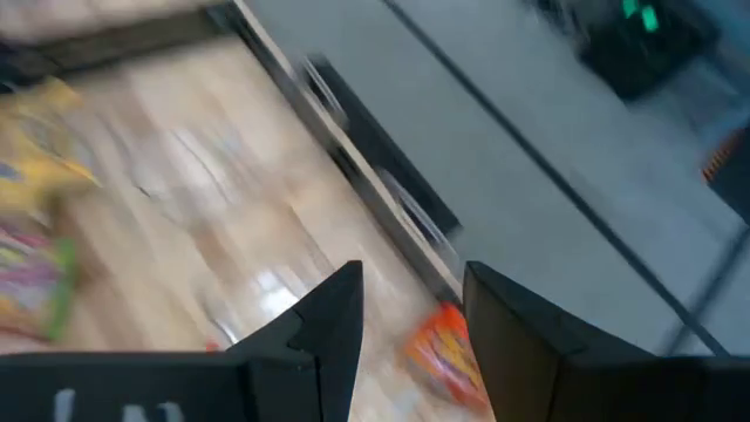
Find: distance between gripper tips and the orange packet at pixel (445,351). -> approx 38.0 cm
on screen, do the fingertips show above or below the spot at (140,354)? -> above
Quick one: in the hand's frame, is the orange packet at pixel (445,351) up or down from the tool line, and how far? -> down: 25.8 cm
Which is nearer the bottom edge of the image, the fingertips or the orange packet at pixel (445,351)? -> the orange packet at pixel (445,351)
